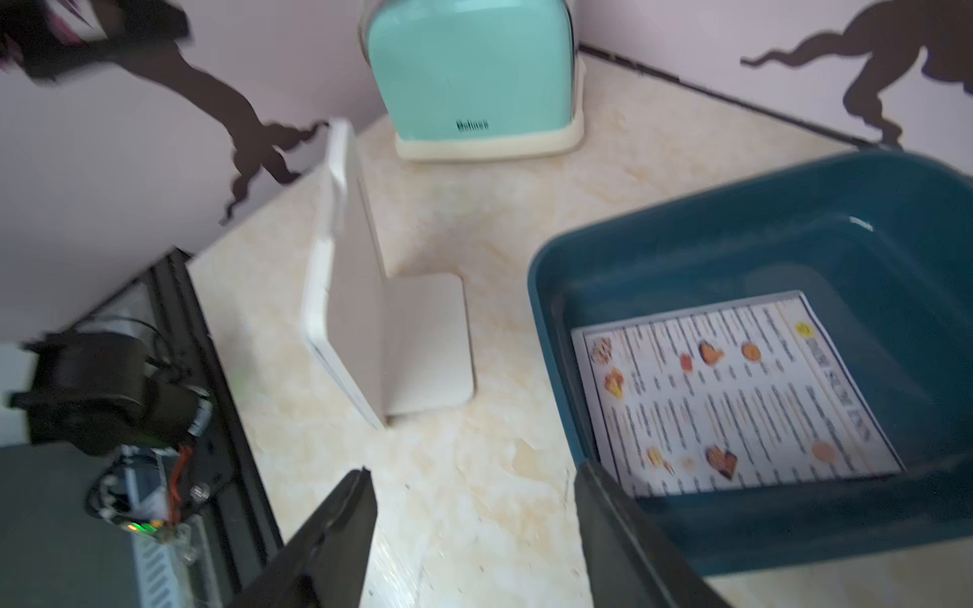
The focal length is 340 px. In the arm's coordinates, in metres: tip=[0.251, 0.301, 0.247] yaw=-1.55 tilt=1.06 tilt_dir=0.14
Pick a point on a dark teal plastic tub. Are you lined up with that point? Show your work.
Dark teal plastic tub: at (853, 229)
Where the gripper would land, going straight down: (534, 519)
Gap right in the image ≈ 0.328 m
Gap up in the image ≈ 0.222 m
Image right, in the arm's axes = (cos(yaw), sin(yaw)) = (cos(-1.55), sin(-1.55)) = (0.021, -1.000)
Image up, in the arm's axes = (-sin(yaw), cos(yaw)) = (1.000, 0.021)
Move = gap right × image right + gap up × image up = 0.328 × (0.021, -1.000) + 0.222 × (1.000, 0.021) = (0.229, -0.323) m
New position = tip + move = (0.251, 0.301) + (0.229, -0.323) = (0.480, -0.022) m
Distance to move = √(0.229² + (-0.323)²) = 0.396 m
Lined up (within 0.02 m)? 0.396 ≥ 0.02, so no
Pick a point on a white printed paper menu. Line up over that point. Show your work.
White printed paper menu: at (724, 397)
Where the gripper would land, going straight down: (534, 519)
Gap right in the image ≈ 0.172 m
Gap up in the image ≈ 0.083 m
Image right, in the arm's axes = (cos(yaw), sin(yaw)) = (cos(-1.55), sin(-1.55)) = (0.021, -1.000)
Image up, in the arm's axes = (-sin(yaw), cos(yaw)) = (1.000, 0.021)
Move = gap right × image right + gap up × image up = 0.172 × (0.021, -1.000) + 0.083 × (1.000, 0.021) = (0.087, -0.170) m
New position = tip + move = (0.251, 0.301) + (0.087, -0.170) = (0.338, 0.131) m
Distance to move = √(0.087² + (-0.170)²) = 0.191 m
Lined up already (within 0.02 m)? 0.191 ≥ 0.02, so no
